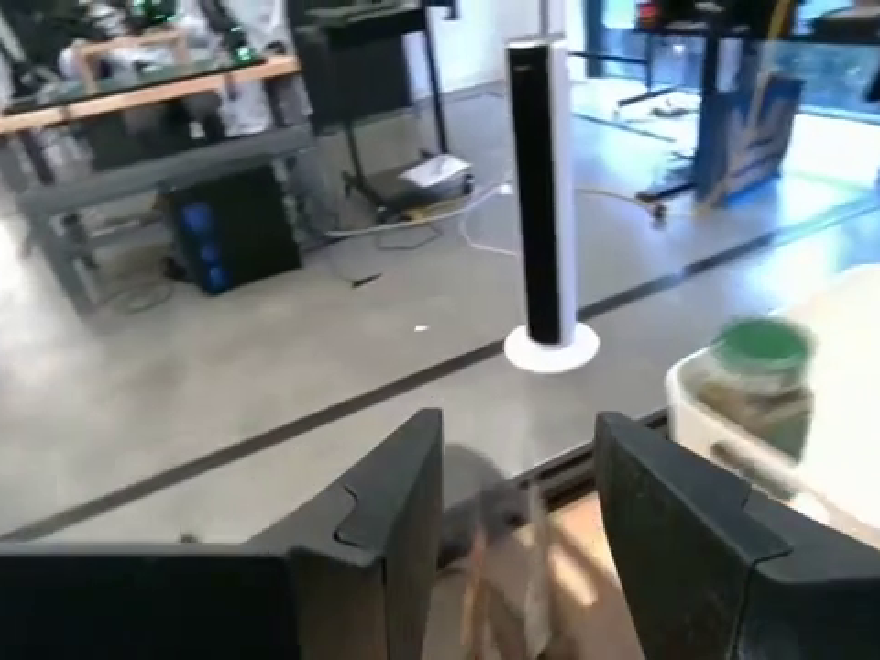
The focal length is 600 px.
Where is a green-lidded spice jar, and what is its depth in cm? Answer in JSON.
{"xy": [758, 393], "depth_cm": 26.7}
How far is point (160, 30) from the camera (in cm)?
264.1
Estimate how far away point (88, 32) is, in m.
2.643
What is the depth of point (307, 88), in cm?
324.1
